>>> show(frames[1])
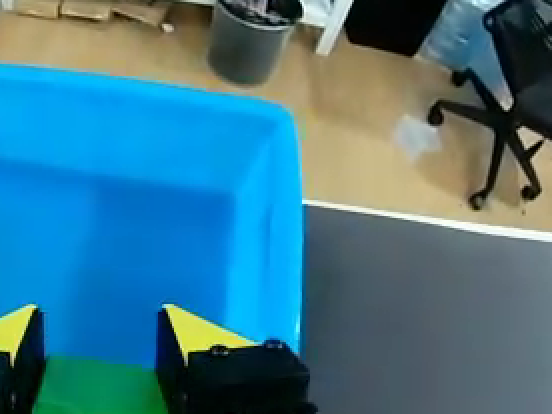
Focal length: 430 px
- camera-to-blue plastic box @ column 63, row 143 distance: 18 cm
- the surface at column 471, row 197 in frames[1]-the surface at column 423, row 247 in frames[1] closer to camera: the surface at column 423, row 247 in frames[1]
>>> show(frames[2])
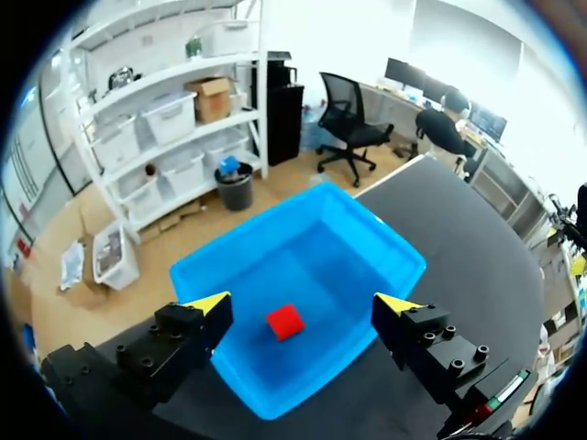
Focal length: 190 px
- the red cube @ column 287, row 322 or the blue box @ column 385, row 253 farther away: the blue box
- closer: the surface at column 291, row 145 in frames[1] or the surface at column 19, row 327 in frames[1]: the surface at column 19, row 327 in frames[1]
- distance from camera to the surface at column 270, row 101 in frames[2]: 119 cm
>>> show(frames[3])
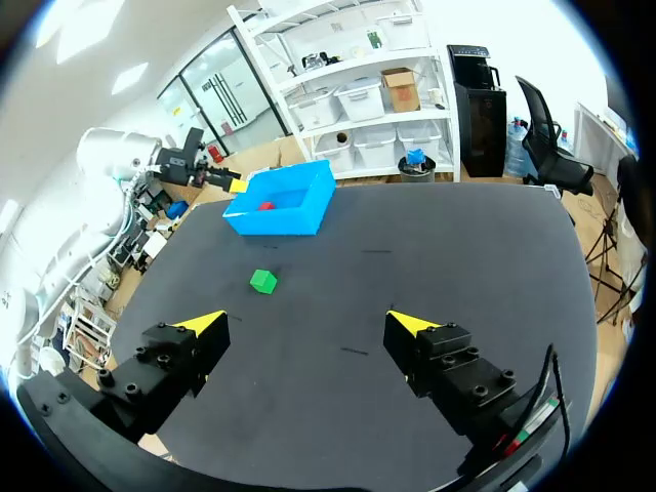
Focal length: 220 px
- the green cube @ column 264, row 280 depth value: 35 cm
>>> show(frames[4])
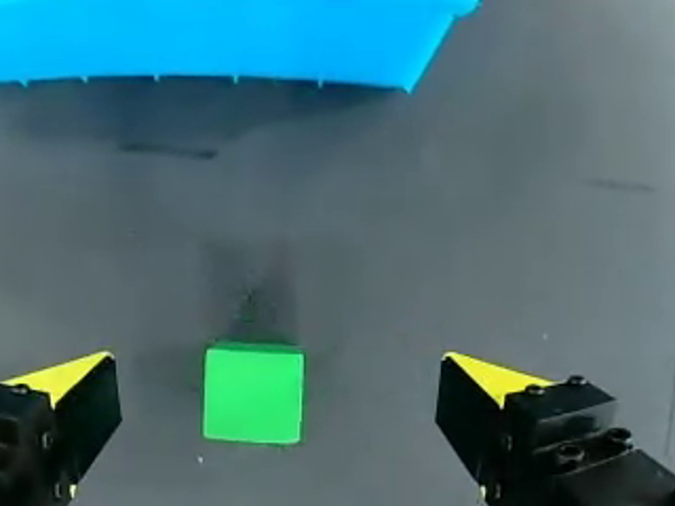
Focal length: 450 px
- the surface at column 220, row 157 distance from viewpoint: 16 cm
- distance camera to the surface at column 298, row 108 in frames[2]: 135 cm
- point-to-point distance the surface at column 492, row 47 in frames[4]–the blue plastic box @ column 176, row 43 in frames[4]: 14 cm
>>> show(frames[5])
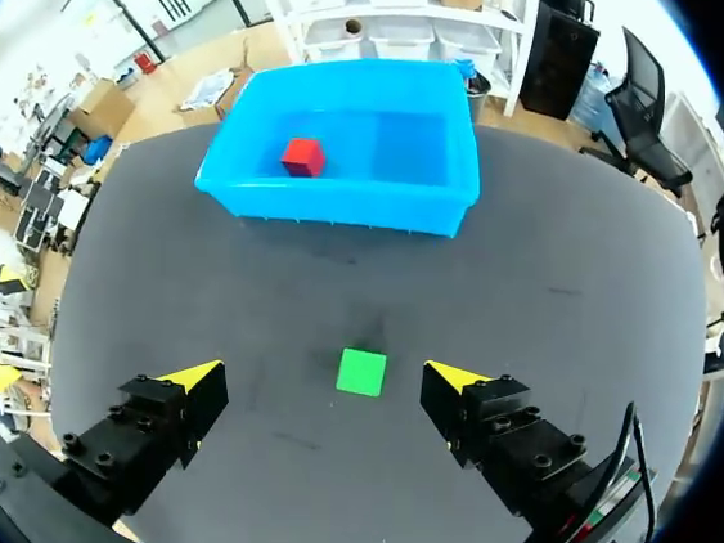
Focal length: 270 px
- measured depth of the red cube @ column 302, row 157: 23 cm
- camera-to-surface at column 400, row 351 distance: 20 cm
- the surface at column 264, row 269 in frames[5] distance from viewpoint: 23 cm
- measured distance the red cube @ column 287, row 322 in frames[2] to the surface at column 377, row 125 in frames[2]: 151 cm
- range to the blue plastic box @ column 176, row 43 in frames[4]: 14 cm
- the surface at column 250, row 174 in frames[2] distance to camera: 116 cm
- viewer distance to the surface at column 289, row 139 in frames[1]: 17 cm
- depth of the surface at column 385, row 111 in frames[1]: 138 cm
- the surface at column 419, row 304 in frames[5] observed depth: 21 cm
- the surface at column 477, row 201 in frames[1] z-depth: 134 cm
